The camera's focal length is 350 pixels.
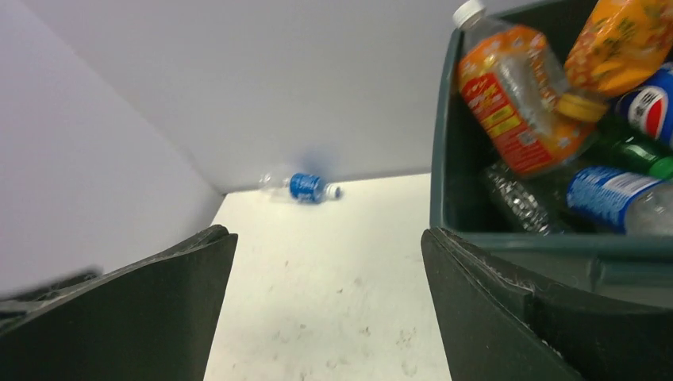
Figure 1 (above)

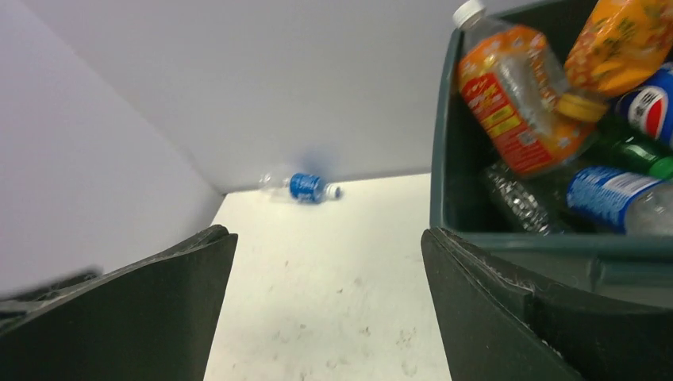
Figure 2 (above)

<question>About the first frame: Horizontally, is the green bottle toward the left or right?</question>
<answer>right</answer>
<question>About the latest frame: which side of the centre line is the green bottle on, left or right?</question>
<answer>right</answer>
